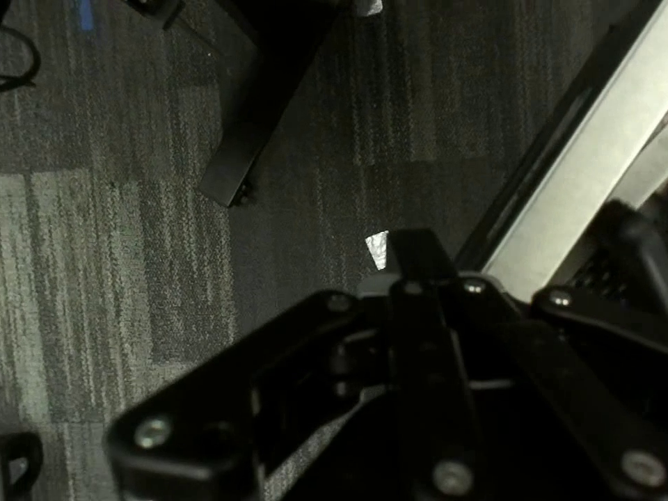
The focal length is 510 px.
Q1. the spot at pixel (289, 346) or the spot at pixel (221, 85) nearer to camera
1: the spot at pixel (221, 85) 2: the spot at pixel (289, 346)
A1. 2

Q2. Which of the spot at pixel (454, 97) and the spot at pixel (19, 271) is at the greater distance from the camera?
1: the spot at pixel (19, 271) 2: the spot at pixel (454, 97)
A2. 1

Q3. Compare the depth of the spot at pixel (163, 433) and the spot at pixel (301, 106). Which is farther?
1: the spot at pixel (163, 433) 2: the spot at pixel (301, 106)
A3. 2

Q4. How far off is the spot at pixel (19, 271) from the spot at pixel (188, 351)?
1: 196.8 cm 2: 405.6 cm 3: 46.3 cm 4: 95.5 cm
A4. 3

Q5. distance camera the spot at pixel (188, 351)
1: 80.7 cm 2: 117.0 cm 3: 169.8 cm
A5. 2

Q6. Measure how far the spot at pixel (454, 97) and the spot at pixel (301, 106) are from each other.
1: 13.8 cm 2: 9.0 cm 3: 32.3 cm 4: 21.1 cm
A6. 3

